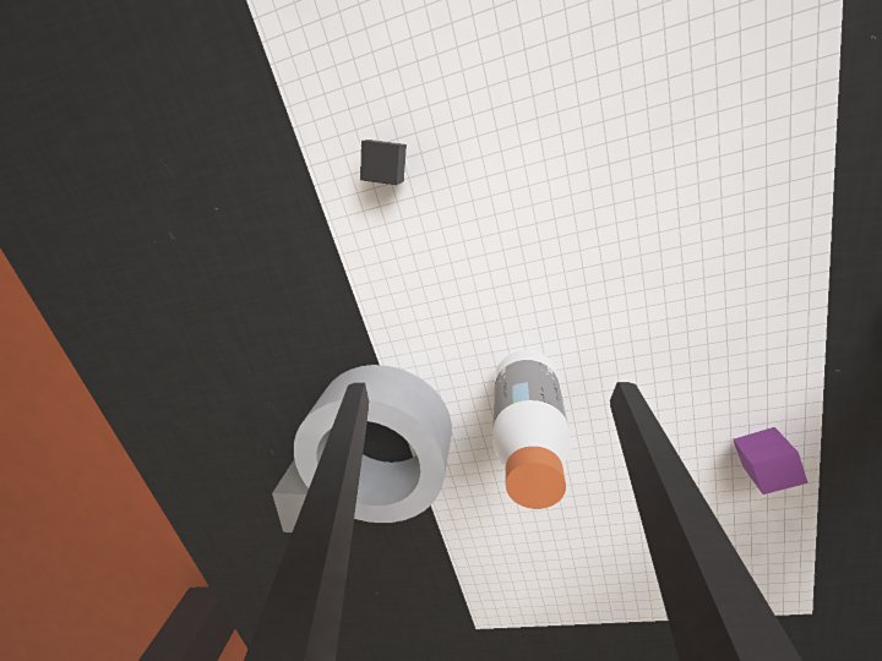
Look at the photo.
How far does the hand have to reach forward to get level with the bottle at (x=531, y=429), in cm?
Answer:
About 6.2cm
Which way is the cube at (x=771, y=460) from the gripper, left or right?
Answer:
Right
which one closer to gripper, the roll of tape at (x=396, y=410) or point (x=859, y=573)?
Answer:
The roll of tape at (x=396, y=410)
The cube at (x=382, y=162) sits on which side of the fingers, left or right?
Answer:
Left
